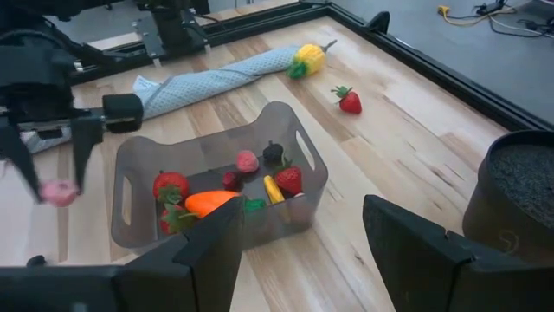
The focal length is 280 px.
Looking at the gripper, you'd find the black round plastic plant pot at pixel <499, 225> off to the right in this shot.
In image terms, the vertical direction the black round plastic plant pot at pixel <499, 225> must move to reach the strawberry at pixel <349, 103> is up.
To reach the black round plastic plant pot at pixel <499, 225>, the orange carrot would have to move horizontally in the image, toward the right.
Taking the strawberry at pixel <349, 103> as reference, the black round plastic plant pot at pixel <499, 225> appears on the right side in the photo.
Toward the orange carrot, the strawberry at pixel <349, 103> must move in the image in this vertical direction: down.
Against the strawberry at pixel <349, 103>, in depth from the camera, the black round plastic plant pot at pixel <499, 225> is closer.
